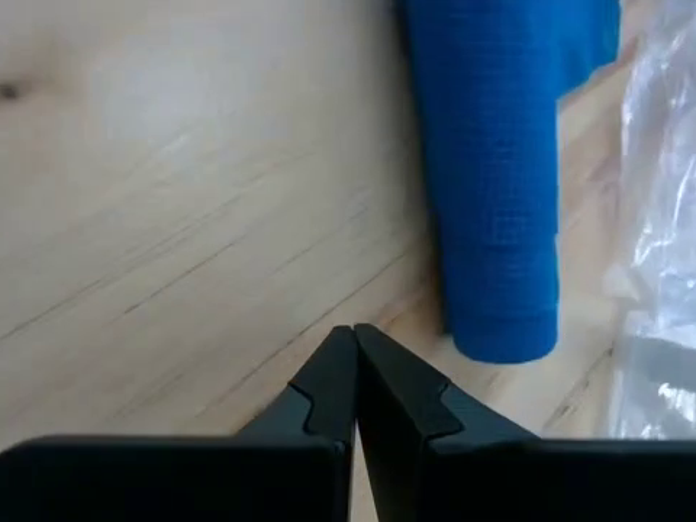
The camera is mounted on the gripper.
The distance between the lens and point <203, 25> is 9.0 centimeters.
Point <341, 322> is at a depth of 12.6 centimeters.
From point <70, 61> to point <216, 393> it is 7.2 centimeters.
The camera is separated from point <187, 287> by 9.6 centimeters.
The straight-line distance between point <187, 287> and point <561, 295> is 16.7 centimeters.
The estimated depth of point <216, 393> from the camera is 10.5 centimeters.
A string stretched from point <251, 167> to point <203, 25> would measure 2.9 centimeters.
